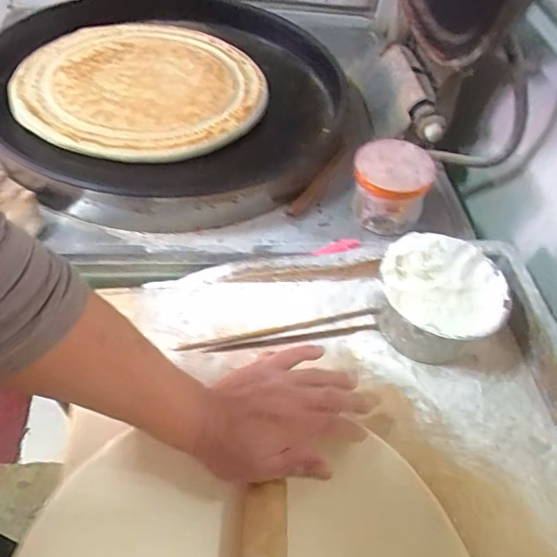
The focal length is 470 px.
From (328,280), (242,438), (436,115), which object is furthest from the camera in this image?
(436,115)

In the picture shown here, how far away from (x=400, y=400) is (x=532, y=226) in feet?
0.988

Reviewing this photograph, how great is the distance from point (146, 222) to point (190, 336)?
18.3 centimetres

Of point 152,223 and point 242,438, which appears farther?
point 152,223

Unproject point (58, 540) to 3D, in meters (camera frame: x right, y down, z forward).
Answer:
(-0.179, 0.214, 0.380)

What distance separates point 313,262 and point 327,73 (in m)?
0.423

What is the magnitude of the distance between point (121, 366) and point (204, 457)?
0.116 metres

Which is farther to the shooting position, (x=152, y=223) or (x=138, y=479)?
(x=152, y=223)

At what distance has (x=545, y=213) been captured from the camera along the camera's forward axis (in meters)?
0.586

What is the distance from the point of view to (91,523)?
1.281 ft

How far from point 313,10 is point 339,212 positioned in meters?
0.526

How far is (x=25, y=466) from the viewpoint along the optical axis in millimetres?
1152

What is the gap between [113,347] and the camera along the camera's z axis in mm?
327

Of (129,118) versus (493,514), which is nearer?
(493,514)

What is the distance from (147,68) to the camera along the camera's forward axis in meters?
0.753

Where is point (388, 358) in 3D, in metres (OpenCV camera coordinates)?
(0.120, 0.088, 0.510)

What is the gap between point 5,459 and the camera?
45.50 inches

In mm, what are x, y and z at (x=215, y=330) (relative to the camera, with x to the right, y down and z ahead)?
(-69, 57, 513)

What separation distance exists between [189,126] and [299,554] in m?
0.555

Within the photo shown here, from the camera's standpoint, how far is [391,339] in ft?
1.685

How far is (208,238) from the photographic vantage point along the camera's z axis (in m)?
0.603

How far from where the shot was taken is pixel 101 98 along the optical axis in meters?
0.697

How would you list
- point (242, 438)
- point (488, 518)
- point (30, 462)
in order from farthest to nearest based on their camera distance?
point (30, 462) > point (488, 518) > point (242, 438)
